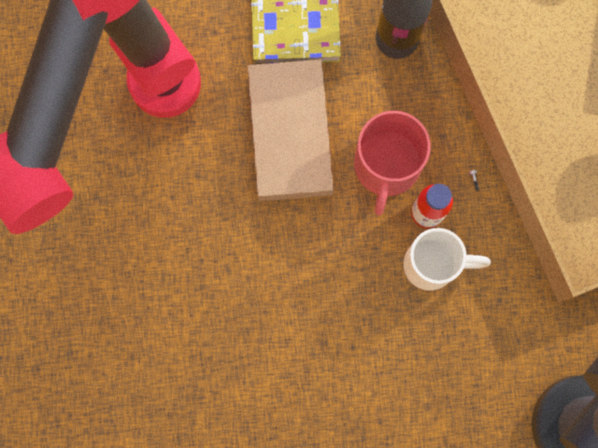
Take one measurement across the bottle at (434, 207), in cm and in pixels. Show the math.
Actual span ≈ 4.1 cm
Edges: (419, 197), (446, 215)
Span in pixels = √((446 - 419)² + (215 - 197)²) = 32 px
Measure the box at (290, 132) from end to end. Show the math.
Actual span ≈ 18.1 cm
Edges: (285, 63), (295, 197)
Span in pixels = √((295 - 285)² + (197 - 63)²) = 134 px
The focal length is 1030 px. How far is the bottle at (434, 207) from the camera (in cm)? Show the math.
Depth = focal length · actual span / span in pixels = 1030 · 4.1 / 32 = 132.0 cm
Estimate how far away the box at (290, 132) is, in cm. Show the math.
Depth = focal length · actual span / span in pixels = 1030 · 18.1 / 134 = 139.1 cm
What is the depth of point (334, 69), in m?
1.401
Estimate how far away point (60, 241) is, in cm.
136.3
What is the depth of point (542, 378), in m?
1.334
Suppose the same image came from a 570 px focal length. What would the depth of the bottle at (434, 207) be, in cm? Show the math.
Depth = focal length · actual span / span in pixels = 570 · 4.1 / 32 = 73.0 cm
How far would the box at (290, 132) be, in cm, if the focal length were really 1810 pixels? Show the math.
Depth = focal length · actual span / span in pixels = 1810 · 18.1 / 134 = 244.5 cm
